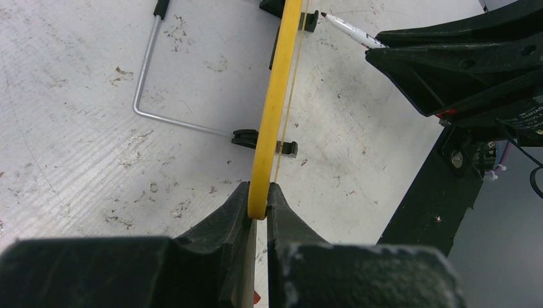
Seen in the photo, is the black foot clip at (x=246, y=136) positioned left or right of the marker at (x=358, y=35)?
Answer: Left.
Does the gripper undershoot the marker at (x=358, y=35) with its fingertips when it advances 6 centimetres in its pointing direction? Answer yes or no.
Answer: Yes.
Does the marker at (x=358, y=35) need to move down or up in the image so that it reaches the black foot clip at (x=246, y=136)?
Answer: Down.
